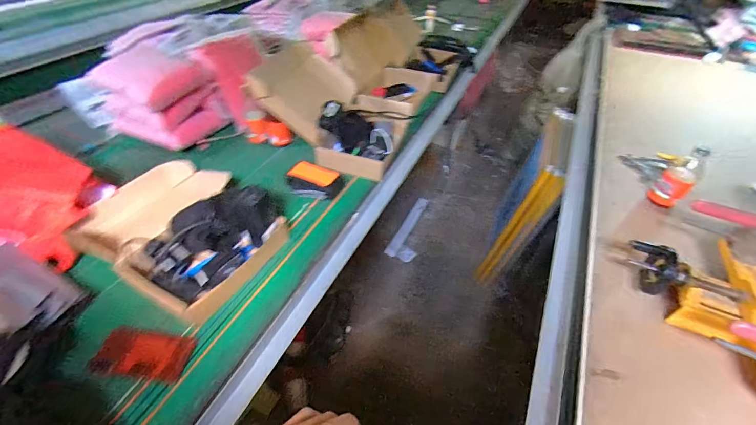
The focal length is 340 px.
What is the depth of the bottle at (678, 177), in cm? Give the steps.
Opposite edges: (705, 147), (655, 204)
True size ≈ 19.2 cm
Apparent size = √((705 − 655)² + (204 − 147)²) = 76 px
Distance = focal length × true size / apparent size = 340 × 19.2 / 76 = 85.9 cm
